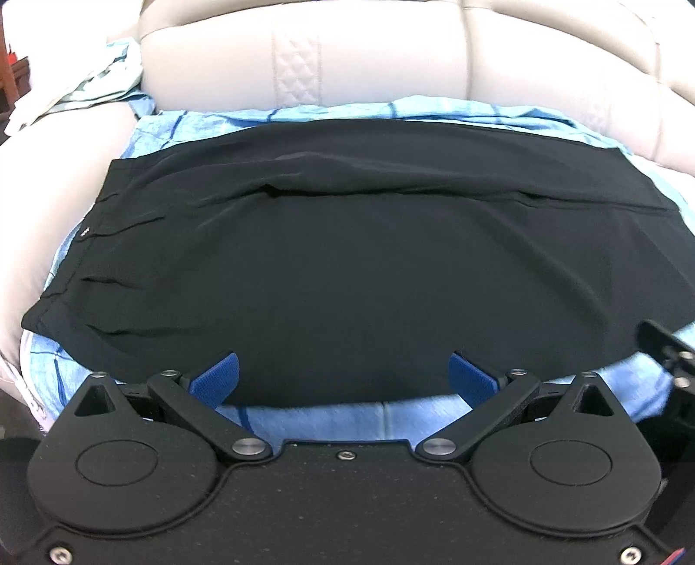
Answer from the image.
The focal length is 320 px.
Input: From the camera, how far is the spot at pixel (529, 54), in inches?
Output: Its depth is about 19.1 inches.
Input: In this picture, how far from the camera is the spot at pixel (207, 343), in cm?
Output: It's 22.8 centimeters away.
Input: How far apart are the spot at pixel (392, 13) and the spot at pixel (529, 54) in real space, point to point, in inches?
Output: My estimate is 11.8 inches.
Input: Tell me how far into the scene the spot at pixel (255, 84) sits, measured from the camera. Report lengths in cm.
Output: I'd estimate 51.9 centimeters.
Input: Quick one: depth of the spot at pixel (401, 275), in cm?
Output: 26.1 centimeters, roughly.
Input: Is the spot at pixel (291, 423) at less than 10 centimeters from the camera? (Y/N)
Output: N
